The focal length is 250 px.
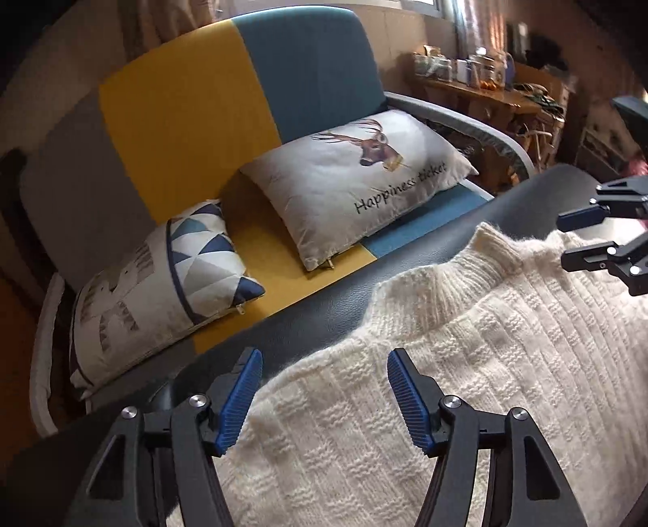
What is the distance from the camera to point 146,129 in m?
0.376

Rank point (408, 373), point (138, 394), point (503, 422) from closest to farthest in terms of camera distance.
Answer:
1. point (503, 422)
2. point (408, 373)
3. point (138, 394)

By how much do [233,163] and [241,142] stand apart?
58 mm

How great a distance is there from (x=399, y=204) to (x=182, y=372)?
48.7 cm

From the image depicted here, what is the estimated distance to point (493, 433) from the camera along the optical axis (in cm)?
5.9

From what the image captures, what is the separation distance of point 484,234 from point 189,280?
16.26 inches

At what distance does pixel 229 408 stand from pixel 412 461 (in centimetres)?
10.6

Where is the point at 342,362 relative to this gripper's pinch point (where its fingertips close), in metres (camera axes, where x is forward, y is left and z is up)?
(0.008, -0.011, -0.011)

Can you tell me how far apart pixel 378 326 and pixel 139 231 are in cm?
62.8

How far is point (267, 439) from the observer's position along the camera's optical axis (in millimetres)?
119

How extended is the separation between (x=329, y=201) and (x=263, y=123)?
0.290 m

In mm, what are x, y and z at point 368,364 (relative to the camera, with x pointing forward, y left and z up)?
(138, -26, -48)

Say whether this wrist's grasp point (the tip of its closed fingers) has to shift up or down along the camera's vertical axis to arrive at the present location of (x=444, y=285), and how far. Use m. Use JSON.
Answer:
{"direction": "up", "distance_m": 0.032}

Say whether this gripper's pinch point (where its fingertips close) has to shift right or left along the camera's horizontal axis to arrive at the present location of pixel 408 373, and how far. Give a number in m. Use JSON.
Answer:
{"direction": "right", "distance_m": 0.035}

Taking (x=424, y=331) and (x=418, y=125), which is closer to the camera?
(x=424, y=331)

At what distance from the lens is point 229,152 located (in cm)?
51.2

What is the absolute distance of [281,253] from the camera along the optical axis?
0.505 metres

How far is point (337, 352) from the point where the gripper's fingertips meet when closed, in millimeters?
16

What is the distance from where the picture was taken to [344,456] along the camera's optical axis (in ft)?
0.369

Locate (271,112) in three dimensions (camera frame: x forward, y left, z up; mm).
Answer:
(496, 129, 417)

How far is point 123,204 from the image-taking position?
43.9 centimetres

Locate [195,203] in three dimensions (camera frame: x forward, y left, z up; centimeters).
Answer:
(54.0, 32.2, 19.7)

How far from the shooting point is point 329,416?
121mm

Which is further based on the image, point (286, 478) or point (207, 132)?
point (207, 132)

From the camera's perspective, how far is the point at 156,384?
18.2cm

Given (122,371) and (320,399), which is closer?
(320,399)

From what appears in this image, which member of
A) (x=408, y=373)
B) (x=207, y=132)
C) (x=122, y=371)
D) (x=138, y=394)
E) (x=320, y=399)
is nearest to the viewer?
(x=408, y=373)
